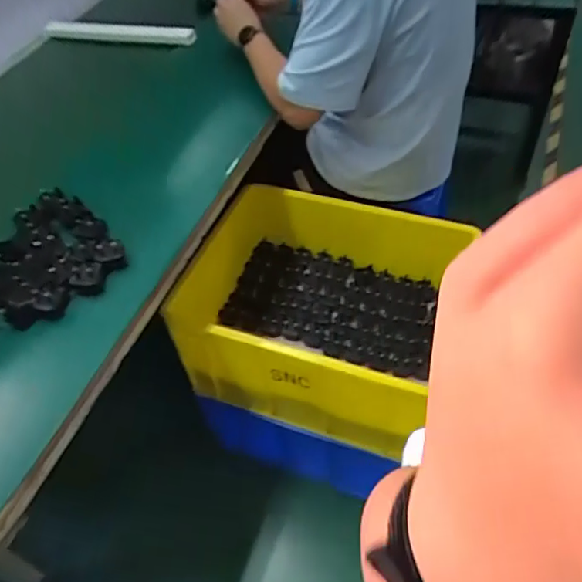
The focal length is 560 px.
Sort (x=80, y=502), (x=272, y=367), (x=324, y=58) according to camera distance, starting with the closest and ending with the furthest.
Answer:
(x=324, y=58), (x=272, y=367), (x=80, y=502)

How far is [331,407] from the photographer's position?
3.549 feet

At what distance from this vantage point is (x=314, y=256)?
4.394 feet

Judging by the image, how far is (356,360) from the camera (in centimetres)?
115.3

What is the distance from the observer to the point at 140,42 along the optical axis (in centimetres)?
138.3

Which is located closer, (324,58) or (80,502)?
(324,58)

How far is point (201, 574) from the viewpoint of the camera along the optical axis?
4.084 ft

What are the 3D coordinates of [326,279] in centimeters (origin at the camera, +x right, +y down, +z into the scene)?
(8.2, -2.6, 129.4)

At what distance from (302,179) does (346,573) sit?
91.3cm

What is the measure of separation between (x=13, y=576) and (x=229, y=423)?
1.827 ft

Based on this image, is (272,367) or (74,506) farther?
(74,506)

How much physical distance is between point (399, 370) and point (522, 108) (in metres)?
1.08

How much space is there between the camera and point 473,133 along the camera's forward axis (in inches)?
63.86

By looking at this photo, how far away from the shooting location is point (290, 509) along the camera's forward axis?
4.120 feet

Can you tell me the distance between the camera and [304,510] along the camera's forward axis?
125.7cm

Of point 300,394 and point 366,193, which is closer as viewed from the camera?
point 300,394

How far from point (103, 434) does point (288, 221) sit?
607 millimetres

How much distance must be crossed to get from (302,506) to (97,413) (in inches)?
19.67

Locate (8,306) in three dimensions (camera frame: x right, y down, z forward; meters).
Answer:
(-0.428, 0.024, 0.843)

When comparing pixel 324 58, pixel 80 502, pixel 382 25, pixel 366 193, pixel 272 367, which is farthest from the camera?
pixel 366 193

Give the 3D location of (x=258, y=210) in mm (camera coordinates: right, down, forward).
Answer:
(-71, -178, 1230)

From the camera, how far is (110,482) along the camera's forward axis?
117.8cm

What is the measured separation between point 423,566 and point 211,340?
92.3 centimetres
